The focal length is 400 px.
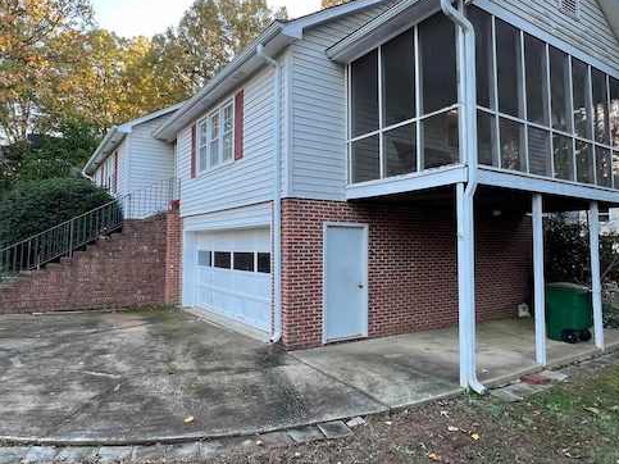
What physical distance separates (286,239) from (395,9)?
3.81 m

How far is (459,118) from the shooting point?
5318mm

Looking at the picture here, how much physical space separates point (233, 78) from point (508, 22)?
16.6 feet

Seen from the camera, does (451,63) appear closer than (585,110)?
Yes

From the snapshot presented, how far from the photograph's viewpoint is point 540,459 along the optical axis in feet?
12.2

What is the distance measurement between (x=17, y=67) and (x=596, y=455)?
2575 cm

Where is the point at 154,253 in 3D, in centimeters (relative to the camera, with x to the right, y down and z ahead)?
(-425, 57, 1070)

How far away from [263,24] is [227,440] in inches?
944

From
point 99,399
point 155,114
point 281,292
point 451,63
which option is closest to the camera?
point 99,399

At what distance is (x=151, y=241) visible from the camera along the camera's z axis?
10.7 m

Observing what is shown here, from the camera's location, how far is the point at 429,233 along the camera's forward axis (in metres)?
8.46

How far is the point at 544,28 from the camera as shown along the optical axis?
22.0 ft

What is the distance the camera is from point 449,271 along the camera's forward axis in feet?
28.7

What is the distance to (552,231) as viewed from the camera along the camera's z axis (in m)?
11.6

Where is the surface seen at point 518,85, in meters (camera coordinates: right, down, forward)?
(3.13, -2.22, 6.18)

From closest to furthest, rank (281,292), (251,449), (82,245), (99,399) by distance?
(251,449) < (99,399) < (281,292) < (82,245)

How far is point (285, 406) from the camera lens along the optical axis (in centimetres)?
443

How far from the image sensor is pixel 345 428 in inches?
159

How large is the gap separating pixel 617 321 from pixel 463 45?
7682 millimetres

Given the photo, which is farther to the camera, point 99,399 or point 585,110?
point 585,110

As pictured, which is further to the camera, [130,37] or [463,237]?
[130,37]

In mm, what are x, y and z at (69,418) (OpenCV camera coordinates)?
(-2419, 1874, 3948)

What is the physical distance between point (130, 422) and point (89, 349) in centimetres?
321
